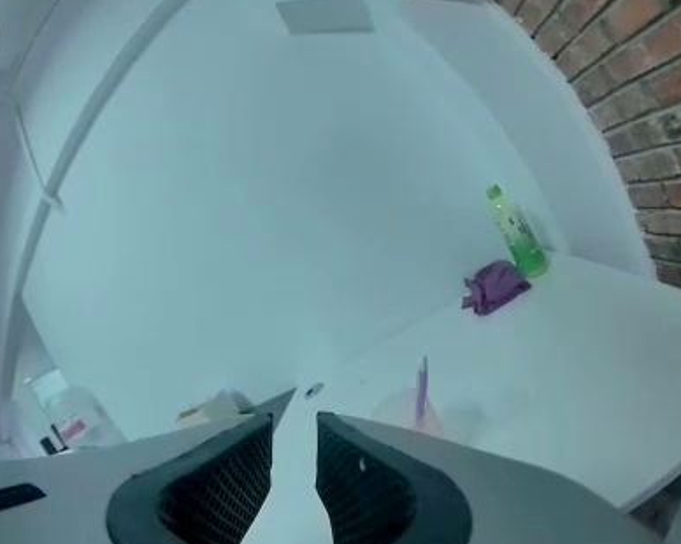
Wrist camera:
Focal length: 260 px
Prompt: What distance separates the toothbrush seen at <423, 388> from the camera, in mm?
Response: Approximately 232 millimeters.

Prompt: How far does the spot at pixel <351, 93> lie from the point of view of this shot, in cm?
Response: About 60.6 centimeters.

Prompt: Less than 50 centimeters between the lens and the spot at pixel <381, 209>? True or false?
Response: false

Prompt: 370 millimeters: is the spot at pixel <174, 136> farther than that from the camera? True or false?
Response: true

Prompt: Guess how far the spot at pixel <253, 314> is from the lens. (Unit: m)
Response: Approximately 0.738 meters.

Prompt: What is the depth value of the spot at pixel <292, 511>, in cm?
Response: 30.0 centimeters, roughly.

